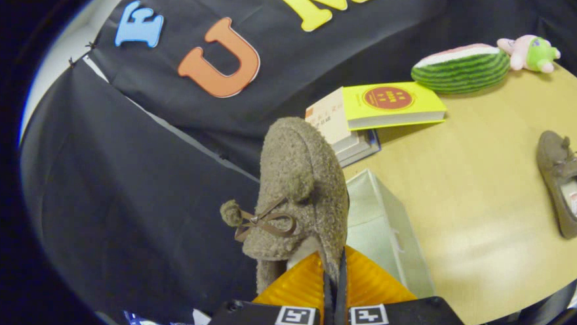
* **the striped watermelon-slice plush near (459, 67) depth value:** 33.9 centimeters.
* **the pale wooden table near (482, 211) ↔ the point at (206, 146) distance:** 109.3 centimeters.
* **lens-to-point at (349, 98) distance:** 53.6 centimeters.
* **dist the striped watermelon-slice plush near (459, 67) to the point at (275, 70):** 59.3 centimeters.
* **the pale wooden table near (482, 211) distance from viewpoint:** 25.0 centimeters.
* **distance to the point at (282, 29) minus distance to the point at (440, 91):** 11.8 centimeters.
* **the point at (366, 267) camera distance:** 10.1 centimeters.
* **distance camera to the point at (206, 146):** 100.9 centimeters.
